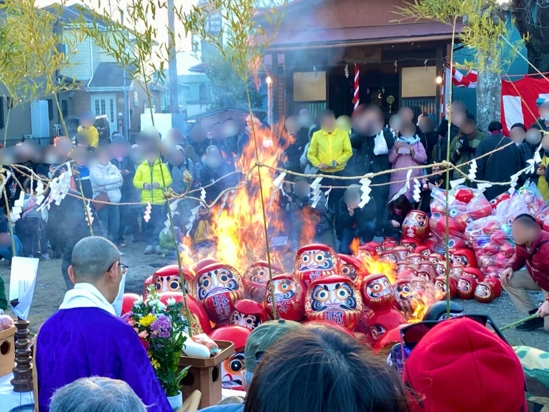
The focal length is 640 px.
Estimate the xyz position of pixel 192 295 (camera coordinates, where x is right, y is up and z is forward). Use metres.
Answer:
(-0.72, -0.79, 5.66)

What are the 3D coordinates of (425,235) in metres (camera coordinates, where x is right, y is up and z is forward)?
(2.03, -0.39, 8.63)

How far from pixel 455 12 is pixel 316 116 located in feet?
30.1

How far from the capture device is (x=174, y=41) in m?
4.37

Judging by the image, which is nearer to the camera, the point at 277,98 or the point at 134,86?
the point at 277,98

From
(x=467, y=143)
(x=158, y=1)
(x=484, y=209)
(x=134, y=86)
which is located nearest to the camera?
(x=158, y=1)

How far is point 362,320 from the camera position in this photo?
5.55 metres

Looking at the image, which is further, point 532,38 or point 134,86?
point 134,86

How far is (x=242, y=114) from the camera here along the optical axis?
1856 cm

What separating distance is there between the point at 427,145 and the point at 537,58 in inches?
261

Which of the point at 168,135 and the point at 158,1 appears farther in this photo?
the point at 168,135

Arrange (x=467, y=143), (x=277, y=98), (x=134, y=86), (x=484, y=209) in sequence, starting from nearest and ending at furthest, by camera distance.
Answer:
(x=484, y=209) < (x=467, y=143) < (x=277, y=98) < (x=134, y=86)

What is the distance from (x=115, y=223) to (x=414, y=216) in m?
5.04

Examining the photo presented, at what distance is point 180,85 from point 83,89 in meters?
10.3

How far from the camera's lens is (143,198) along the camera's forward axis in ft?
36.0

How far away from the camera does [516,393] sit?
1.87m

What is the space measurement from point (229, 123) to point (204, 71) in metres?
27.8

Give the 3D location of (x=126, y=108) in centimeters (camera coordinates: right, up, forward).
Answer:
(-726, 477, 3146)

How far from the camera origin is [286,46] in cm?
1359

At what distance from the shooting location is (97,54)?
1537 inches

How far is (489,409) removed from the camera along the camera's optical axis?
183 centimetres

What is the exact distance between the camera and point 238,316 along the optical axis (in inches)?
218

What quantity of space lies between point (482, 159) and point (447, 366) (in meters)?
8.60
